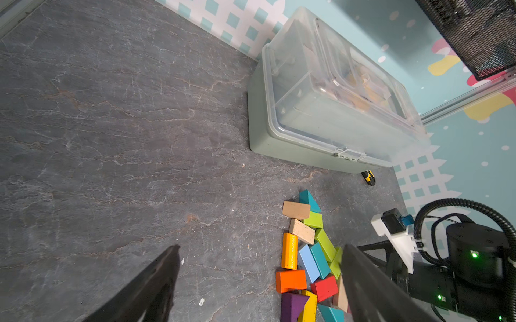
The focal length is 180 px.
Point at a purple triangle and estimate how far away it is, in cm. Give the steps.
Position in the image: (294, 301)
Edge pixels: (281, 307), (303, 308)
Size in pixels = sqrt((303 - 281)^2 + (308 - 307)^2) = 22 px
Actual size: about 3.8 cm
Depth = focal length * actual size / size in pixels = 180 * 3.8 / 22 = 31.1 cm
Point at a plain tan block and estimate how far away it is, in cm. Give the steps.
Position in the image: (296, 210)
Edge pixels: (282, 208), (309, 213)
Size in pixels = sqrt((309 - 282)^2 + (213 - 208)^2) = 27 px
Actual size: about 5.6 cm
Depth = focal length * actual size / size in pixels = 180 * 5.6 / 27 = 37.3 cm
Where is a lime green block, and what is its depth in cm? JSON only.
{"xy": [321, 237], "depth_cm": 40.5}
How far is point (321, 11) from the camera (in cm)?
47.1
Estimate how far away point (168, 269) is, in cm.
8.4
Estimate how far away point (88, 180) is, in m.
0.247
